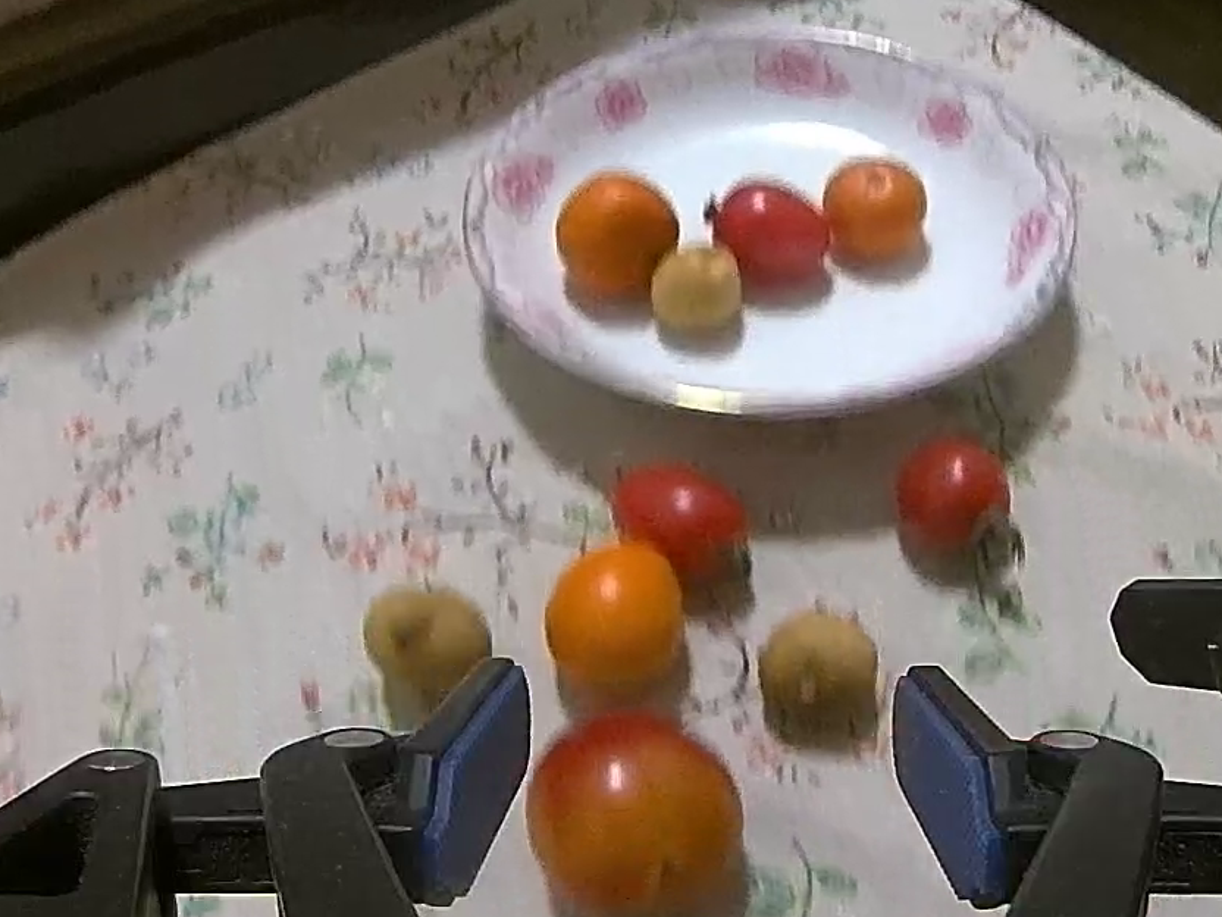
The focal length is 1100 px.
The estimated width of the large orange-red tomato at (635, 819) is four centimetres.
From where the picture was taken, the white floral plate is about thirty-eight centimetres away.
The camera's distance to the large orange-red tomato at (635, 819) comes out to twenty centimetres.
